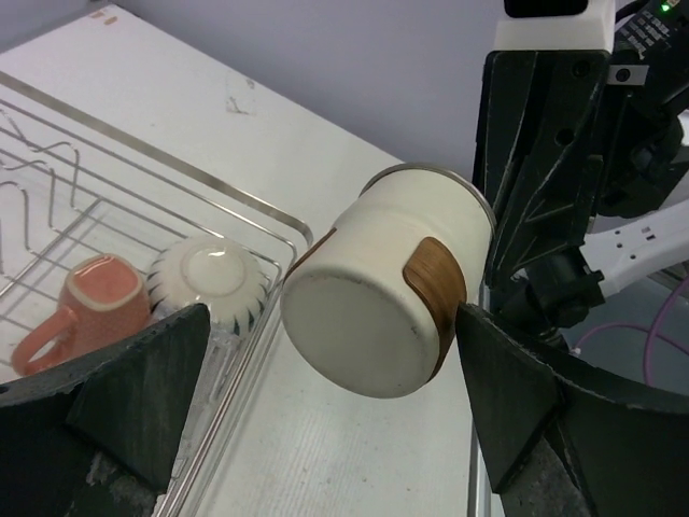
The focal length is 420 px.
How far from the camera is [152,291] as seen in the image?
1.162 feet

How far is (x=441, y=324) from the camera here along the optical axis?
0.15 metres

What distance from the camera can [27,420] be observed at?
0.07 metres

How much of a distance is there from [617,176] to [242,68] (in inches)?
25.46

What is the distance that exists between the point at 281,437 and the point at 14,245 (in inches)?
12.08

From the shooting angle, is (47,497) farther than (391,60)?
No

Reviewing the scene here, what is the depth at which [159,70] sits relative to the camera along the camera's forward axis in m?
0.62

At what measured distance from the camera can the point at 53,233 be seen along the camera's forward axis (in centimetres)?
40.8

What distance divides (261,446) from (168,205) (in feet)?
0.94

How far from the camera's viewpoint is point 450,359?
1.722 ft

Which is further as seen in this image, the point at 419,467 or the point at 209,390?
the point at 419,467

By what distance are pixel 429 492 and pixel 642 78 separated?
15.29 inches

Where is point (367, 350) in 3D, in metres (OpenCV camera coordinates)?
(0.006, 0.033, 0.156)

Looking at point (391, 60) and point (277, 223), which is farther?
point (391, 60)

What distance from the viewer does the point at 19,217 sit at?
1.324 feet

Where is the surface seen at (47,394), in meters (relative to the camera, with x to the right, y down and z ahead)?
(-0.051, 0.023, 0.070)

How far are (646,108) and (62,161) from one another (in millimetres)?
509

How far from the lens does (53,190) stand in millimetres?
429

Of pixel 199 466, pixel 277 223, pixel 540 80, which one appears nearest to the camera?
pixel 540 80

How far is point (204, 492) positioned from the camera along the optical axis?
33.7 centimetres

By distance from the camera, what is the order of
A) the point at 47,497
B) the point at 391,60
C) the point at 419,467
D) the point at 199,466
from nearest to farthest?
the point at 47,497 → the point at 199,466 → the point at 419,467 → the point at 391,60

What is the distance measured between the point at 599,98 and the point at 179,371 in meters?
0.22

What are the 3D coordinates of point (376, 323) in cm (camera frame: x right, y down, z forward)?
(0.9, 2.2, 14.7)
